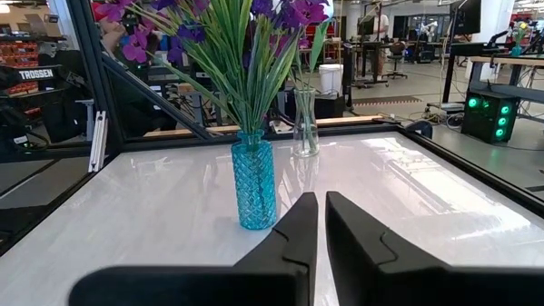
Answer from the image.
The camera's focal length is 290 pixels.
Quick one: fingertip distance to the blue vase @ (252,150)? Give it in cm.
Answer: 27.4 centimeters
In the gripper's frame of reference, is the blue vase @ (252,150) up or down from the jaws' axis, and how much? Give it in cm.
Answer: down by 6.6 centimeters
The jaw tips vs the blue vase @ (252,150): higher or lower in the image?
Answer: lower
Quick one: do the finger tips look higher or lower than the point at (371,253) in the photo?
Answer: higher
